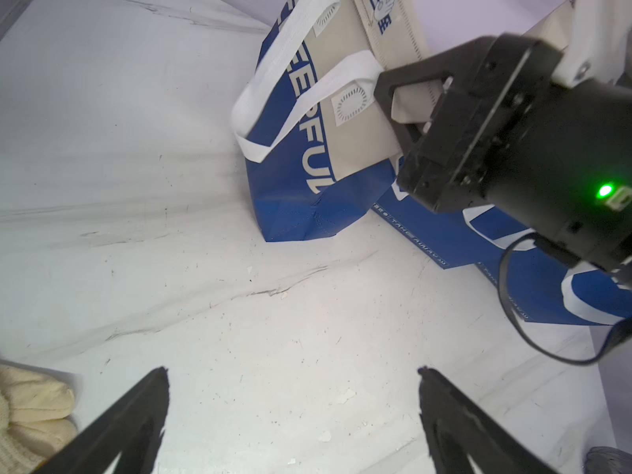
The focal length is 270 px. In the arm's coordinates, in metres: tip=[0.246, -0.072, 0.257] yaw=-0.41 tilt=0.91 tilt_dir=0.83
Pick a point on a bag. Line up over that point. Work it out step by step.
Bag: at (293, 193)
Spot straight below the gripper: (216, 358)
Error right in the picture ≈ 0.046 m
Error up in the picture ≈ 0.143 m
Picture right, in the arm's axes = (cos(yaw), sin(yaw)) = (cos(-0.41), sin(-0.41)) = (0.917, -0.399)
Picture up, in the arm's axes = (-sin(yaw), cos(yaw)) = (0.399, 0.917)
Move = error right × picture right + error up × picture up = 0.046 × (0.917, -0.399) + 0.143 × (0.399, 0.917) = (0.099, 0.113) m
Goal = tip + move = (0.246, -0.072) + (0.099, 0.113) = (0.345, 0.041) m
Length of the move = √(0.099² + 0.113²) = 0.150 m
Lined up already (within 0.02 m)? 0.150 ≥ 0.02, so no
